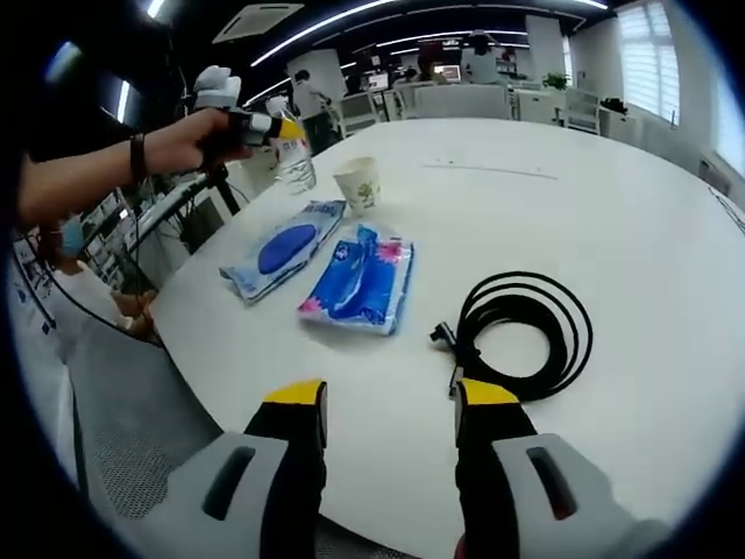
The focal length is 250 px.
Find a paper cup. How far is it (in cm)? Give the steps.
Location: (357, 181)
Edges: (343, 193), (378, 175)
Span in pixels = sqrt((378 - 343)**2 + (193 - 175)**2) = 39 px
Actual span ~ 5.8 cm
Depth = focal length * actual span / span in pixels = 250 * 5.8 / 39 = 37.2 cm
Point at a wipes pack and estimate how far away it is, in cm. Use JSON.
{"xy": [275, 259], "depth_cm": 34.1}
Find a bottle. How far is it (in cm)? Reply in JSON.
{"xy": [296, 171], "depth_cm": 36.0}
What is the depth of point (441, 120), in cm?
85.7
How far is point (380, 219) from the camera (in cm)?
36.8
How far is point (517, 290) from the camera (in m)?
0.223
